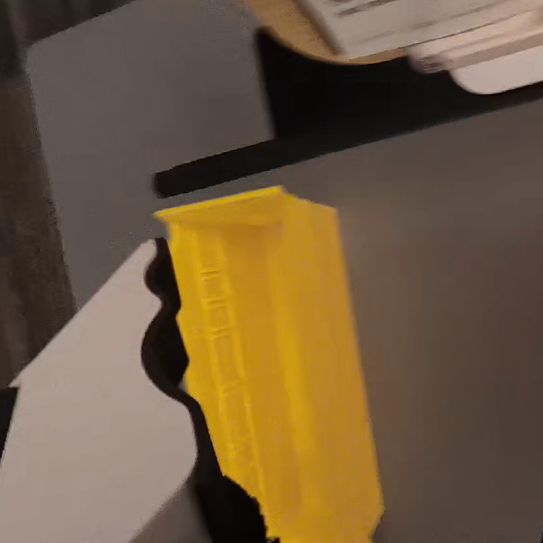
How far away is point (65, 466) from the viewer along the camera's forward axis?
0.265ft

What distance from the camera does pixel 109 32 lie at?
57.1 centimetres

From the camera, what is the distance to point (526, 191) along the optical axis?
363mm

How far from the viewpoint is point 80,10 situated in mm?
1625

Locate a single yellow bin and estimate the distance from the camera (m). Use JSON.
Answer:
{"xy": [267, 379], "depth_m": 0.480}

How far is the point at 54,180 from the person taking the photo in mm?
631
